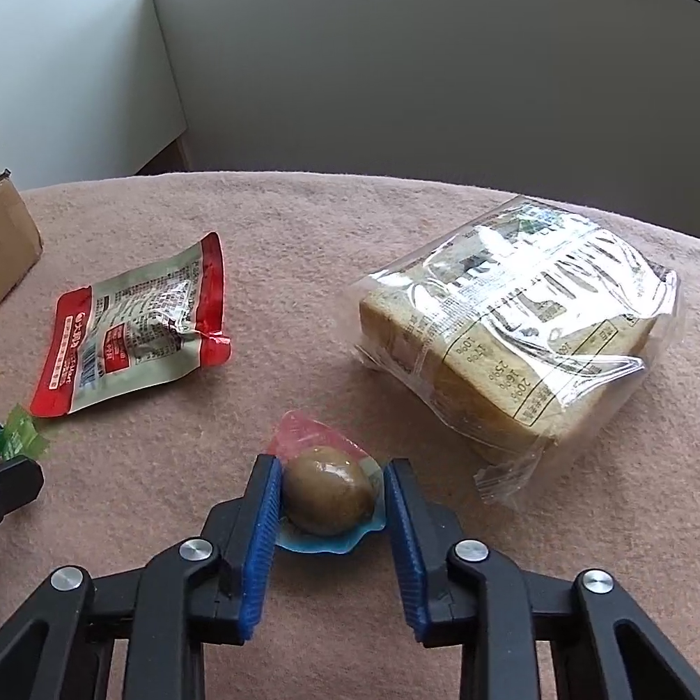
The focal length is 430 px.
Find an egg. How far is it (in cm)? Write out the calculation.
Position in the image: (327, 490)
Endpoints: (304, 451), (345, 530)
Size in pixels = √((345 - 304)² + (530 - 451)²) = 89 px
Physical size ≈ 2.5 cm
Distance from the camera = focal length · physical size / size in pixels = 430 · 2.5 / 89 = 12.1 cm
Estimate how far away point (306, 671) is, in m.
0.096
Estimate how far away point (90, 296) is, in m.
0.198
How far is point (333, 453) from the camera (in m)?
0.120
